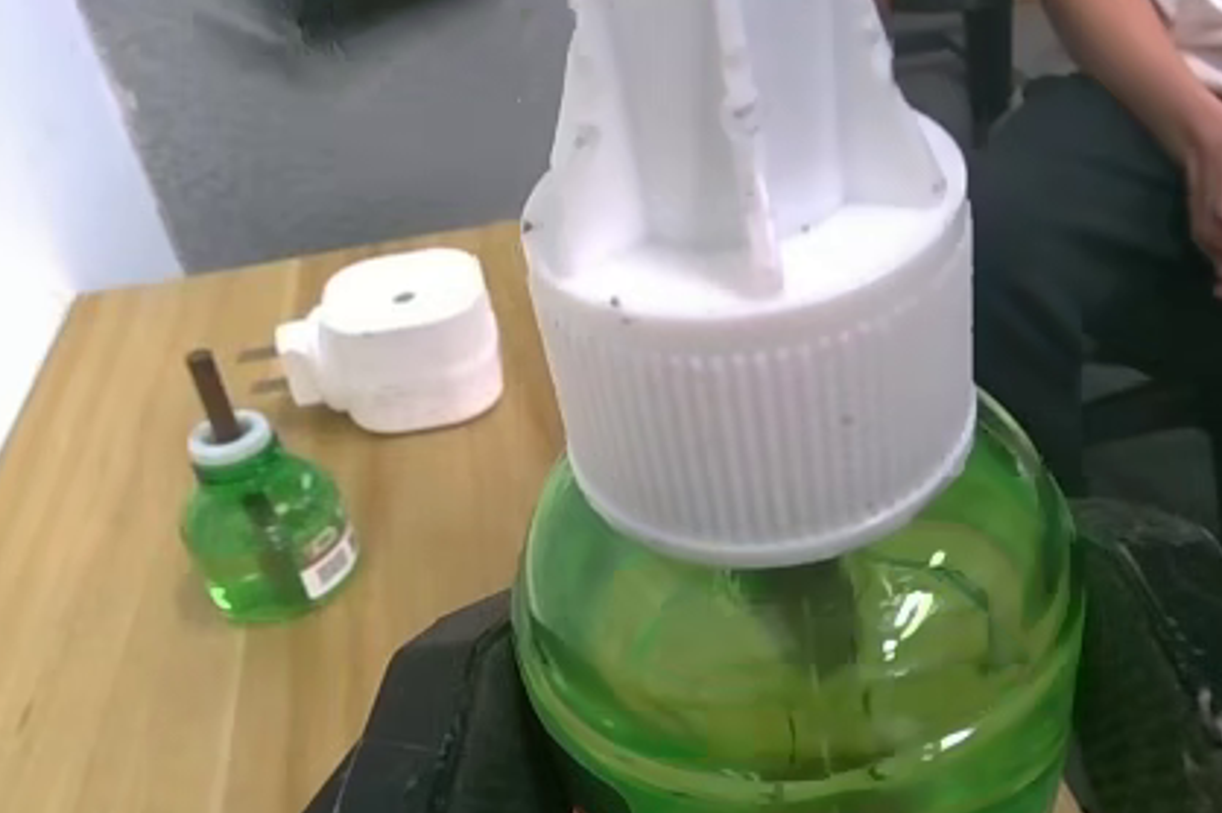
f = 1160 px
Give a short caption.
Green liquid refills and a white plug-in device
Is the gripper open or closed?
It is closed around a capped bottle.
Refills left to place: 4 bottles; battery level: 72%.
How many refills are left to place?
4 bottles
Can you tell me which is farther away, the unplugged heater at (399, 343) or the old bottle at (267, 516)?
the unplugged heater
Is the unplugged heater at (399, 343) more than 9.8 cm wide, edge to edge? Return a boolean.
false
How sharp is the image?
Slightly soft and grainy
